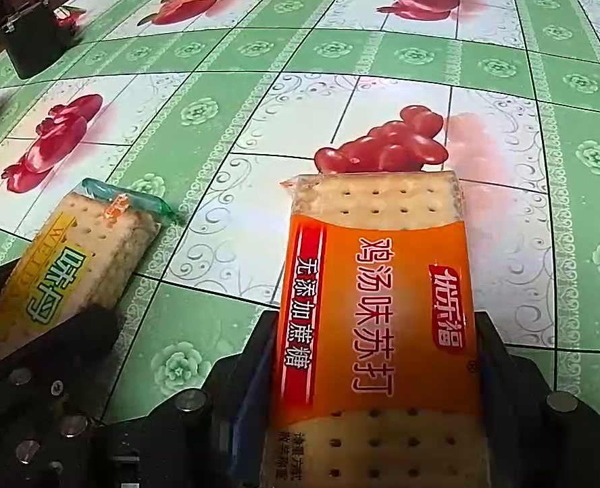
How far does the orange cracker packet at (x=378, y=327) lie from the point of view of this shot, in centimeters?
Looks like 10.5 cm.

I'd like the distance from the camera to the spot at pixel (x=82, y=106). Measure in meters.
The spot at pixel (x=82, y=106) sits about 0.242 m away.

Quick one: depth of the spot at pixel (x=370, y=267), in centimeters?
Its depth is about 11.6 cm.

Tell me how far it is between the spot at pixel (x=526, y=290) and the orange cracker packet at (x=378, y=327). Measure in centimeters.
Estimated: 5.9 cm.

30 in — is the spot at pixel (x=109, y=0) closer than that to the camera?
Yep.

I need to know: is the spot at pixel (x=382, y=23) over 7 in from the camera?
Yep.

